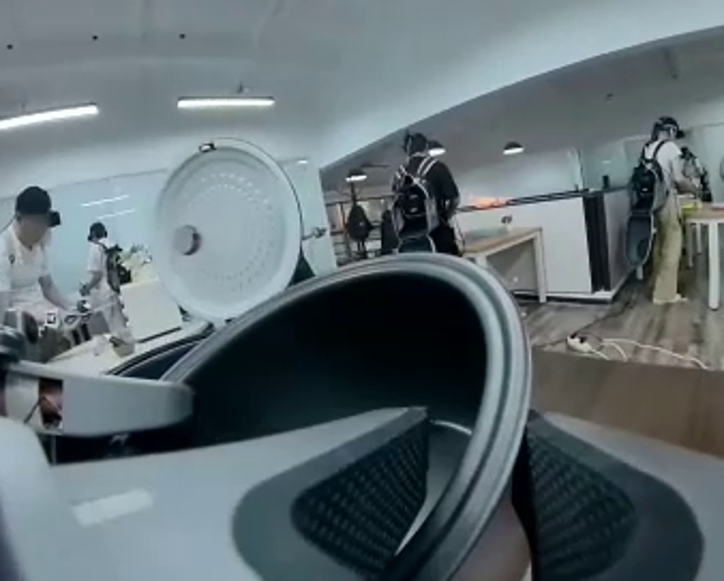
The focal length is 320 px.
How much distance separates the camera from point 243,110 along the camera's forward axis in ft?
16.694

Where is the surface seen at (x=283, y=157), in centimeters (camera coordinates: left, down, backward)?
(145.2, -226.1, -560.4)

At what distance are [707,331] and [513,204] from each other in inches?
77.13

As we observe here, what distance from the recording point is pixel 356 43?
3914mm

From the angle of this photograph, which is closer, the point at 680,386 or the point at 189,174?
the point at 680,386

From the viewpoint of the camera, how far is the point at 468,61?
8.705 ft

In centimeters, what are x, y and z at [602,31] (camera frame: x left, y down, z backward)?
(-168.8, -201.2, -153.1)

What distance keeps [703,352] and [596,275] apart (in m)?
1.223

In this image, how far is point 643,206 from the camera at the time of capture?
1.752 m

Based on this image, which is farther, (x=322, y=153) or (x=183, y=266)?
(x=322, y=153)

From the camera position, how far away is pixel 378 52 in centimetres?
363.4

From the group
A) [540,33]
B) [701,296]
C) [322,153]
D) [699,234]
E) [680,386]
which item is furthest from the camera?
[322,153]

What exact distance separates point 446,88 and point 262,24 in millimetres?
2471

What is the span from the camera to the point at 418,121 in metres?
3.475

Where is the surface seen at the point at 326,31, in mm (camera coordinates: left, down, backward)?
(680, -3273, -3585)

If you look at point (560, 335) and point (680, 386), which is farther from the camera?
point (560, 335)

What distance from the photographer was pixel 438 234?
7.144 ft

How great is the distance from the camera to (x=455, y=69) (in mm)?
2814

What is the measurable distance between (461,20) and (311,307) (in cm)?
370.3

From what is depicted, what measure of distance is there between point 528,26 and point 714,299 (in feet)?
9.196

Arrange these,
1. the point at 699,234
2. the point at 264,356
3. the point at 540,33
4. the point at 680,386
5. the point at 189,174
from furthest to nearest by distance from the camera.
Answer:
1. the point at 699,234
2. the point at 540,33
3. the point at 189,174
4. the point at 680,386
5. the point at 264,356

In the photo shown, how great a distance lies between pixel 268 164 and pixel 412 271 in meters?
0.375

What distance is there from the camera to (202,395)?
21.9 cm
